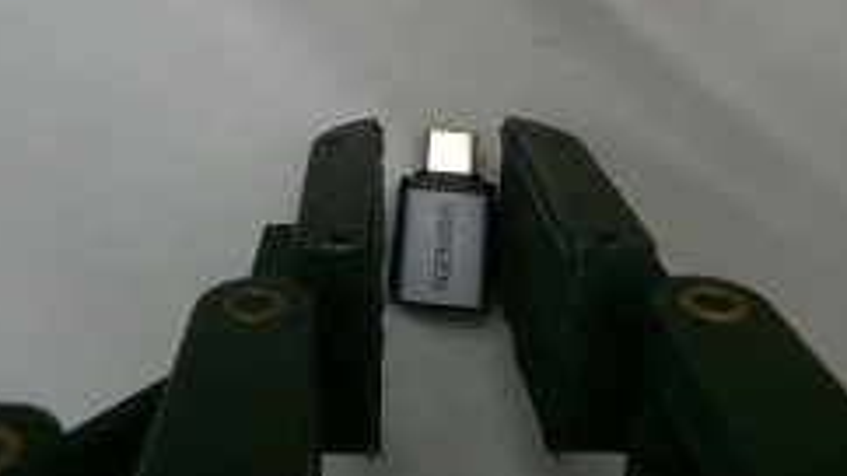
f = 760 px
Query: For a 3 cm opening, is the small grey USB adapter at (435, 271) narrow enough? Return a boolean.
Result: true
